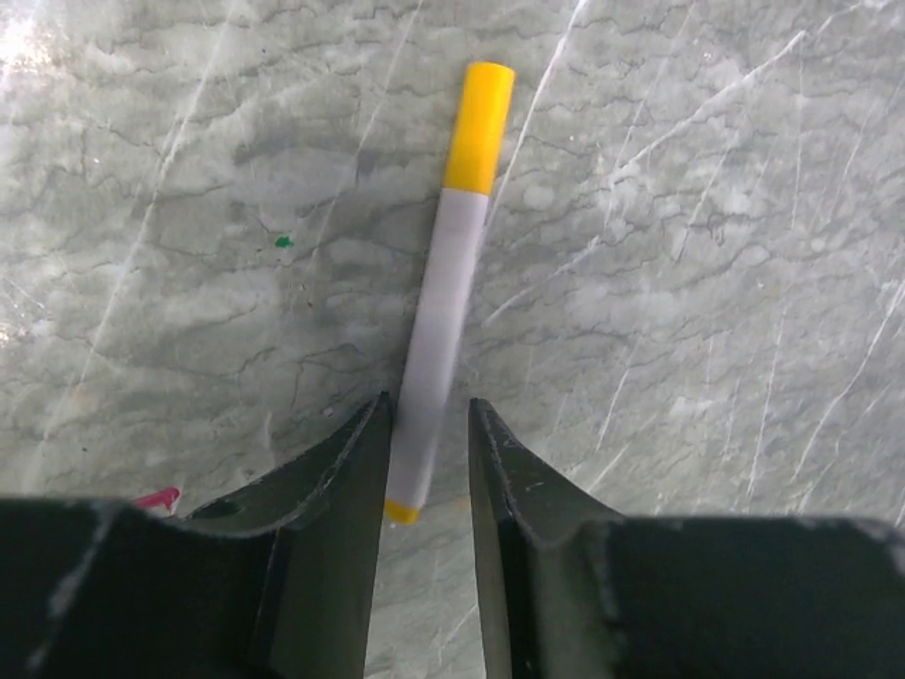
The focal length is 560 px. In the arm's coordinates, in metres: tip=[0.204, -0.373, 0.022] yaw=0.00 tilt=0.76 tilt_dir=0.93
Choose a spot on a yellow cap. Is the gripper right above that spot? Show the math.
Yellow cap: at (482, 109)
Spot straight below the gripper: (428, 408)
Offset right in the picture ~ 0.015 m
Offset up in the picture ~ 0.076 m
Picture right, in the arm's axes = (cos(yaw), sin(yaw)) = (cos(0.00), sin(0.00)) = (1.000, 0.000)
Picture up, in the arm's axes = (-sin(yaw), cos(yaw)) = (0.000, 1.000)
Move = offset right * picture right + offset up * picture up = 0.015 * (1.000, 0.000) + 0.076 * (0.000, 1.000) = (0.015, 0.076) m
New position = tip + move = (0.204, -0.373) + (0.015, 0.076) = (0.219, -0.297) m
Distance to move = sqrt(0.015**2 + 0.076**2) = 0.077 m
Lined up (within 0.02 m)? 0.077 >= 0.02, so no
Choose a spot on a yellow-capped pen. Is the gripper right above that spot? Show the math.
Yellow-capped pen: at (470, 176)
Spot straight below the gripper: (428, 408)
Offset right in the picture ~ 0.011 m
Offset up in the picture ~ 0.060 m
Picture right, in the arm's axes = (cos(yaw), sin(yaw)) = (cos(0.00), sin(0.00)) = (1.000, 0.000)
Picture up, in the arm's axes = (-sin(yaw), cos(yaw)) = (0.000, 1.000)
Move = offset right * picture right + offset up * picture up = 0.011 * (1.000, 0.000) + 0.060 * (0.000, 1.000) = (0.011, 0.060) m
New position = tip + move = (0.204, -0.373) + (0.011, 0.060) = (0.215, -0.313) m
Distance to move = sqrt(0.011**2 + 0.060**2) = 0.061 m
Lined up (within 0.02 m)? 0.061 >= 0.02, so no
